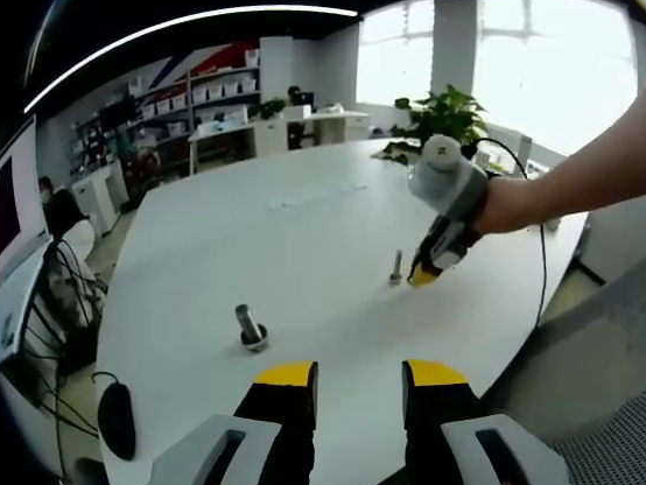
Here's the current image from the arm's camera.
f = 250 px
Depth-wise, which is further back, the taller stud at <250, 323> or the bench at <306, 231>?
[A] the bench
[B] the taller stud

A

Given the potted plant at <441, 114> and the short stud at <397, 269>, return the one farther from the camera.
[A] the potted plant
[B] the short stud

A

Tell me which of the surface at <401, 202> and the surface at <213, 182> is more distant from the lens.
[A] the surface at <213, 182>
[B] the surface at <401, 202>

A

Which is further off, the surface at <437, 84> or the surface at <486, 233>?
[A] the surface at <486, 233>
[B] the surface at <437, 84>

B

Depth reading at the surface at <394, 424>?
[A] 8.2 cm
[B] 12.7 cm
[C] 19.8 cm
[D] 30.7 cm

C

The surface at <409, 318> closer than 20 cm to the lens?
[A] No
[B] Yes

A

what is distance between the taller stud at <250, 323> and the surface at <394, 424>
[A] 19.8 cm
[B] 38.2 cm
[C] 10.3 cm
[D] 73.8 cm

A

